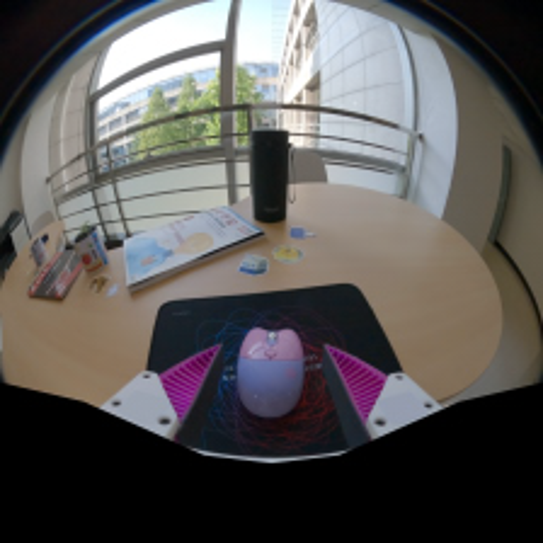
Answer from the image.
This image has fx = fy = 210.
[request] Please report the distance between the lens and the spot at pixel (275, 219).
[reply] Close to 477 millimeters.
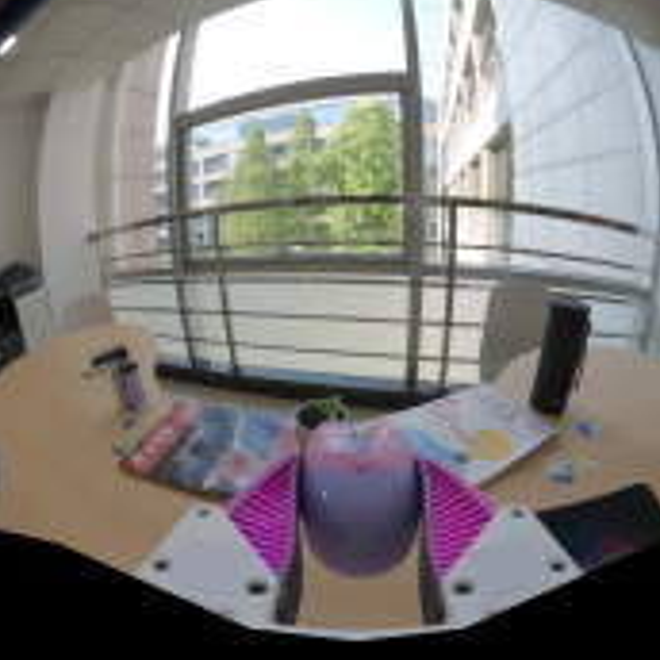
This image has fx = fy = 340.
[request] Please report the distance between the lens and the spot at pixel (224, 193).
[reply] Close to 1859 millimeters.
